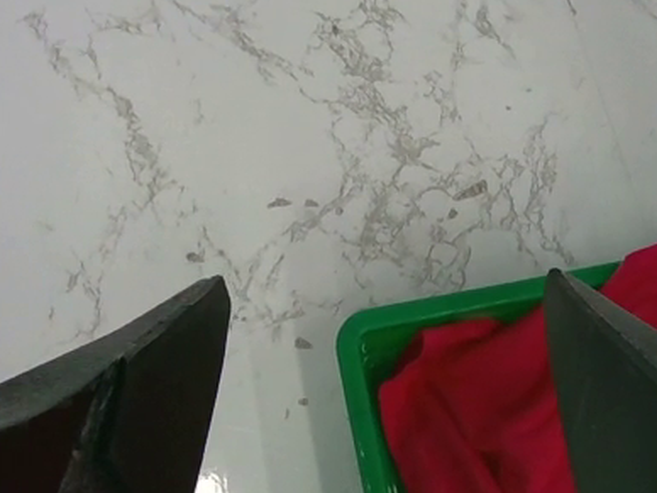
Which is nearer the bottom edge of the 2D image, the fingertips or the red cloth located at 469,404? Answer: the red cloth located at 469,404
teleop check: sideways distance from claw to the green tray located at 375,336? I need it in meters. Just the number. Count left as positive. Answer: 0.006
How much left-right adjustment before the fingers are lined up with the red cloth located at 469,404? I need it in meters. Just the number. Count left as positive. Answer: -0.045
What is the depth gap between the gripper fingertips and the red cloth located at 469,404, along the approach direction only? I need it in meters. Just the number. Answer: 0.070
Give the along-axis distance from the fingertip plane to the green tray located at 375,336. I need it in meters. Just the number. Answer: 0.091
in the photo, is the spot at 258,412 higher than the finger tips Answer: no
